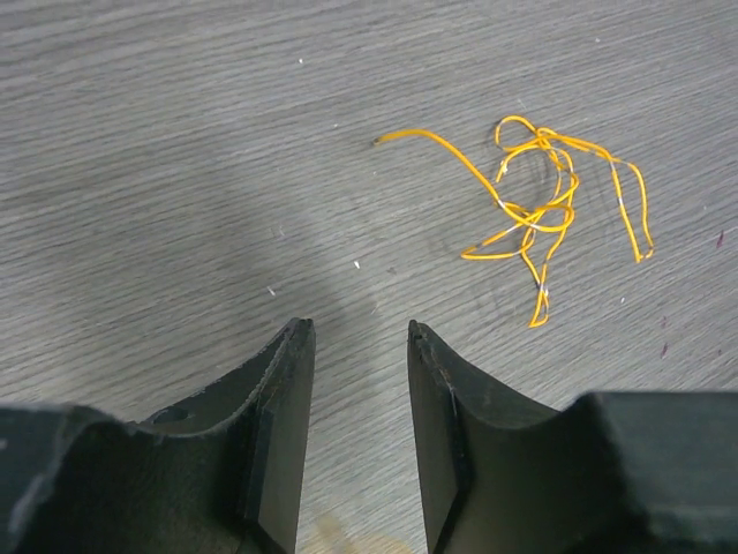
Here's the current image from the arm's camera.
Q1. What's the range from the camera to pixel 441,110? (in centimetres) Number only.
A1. 18.7

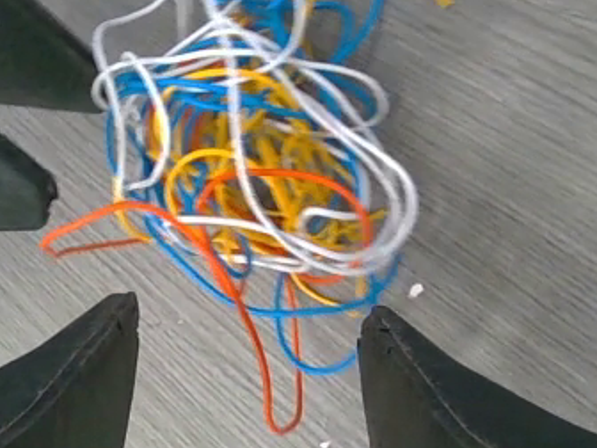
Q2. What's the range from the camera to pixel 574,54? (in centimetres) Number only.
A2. 19.7

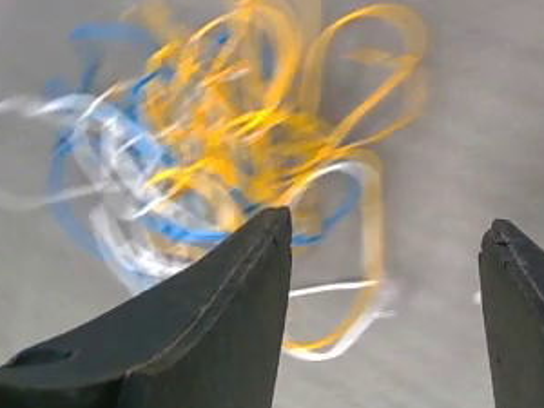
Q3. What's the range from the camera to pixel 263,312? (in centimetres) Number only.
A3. 12.1

